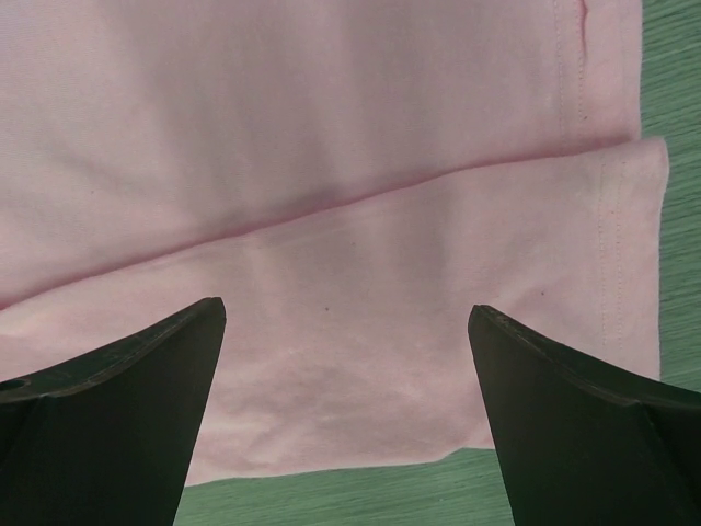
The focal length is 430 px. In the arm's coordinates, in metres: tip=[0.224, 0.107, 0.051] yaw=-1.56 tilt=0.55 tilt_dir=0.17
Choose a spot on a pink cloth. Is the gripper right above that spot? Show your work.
Pink cloth: pixel (312, 163)
Going straight down, the gripper lands at: (354, 274)
Error right in the picture ≈ -0.018 m
Error up in the picture ≈ 0.046 m
Picture right, in the arm's axes = (cos(yaw), sin(yaw)) = (cos(-1.56), sin(-1.56)) = (0.011, -1.000)
Picture up, in the arm's axes = (-sin(yaw), cos(yaw)) = (1.000, 0.011)
Move = error right × picture right + error up × picture up = -0.018 × (0.011, -1.000) + 0.046 × (1.000, 0.011) = (0.046, 0.019) m
Goal = tip + move = (0.224, 0.107) + (0.046, 0.019) = (0.270, 0.126) m
Length of the move = √(0.046² + 0.019²) = 0.050 m
Lined up (within 0.02 m)? 0.050 ≥ 0.02, so no
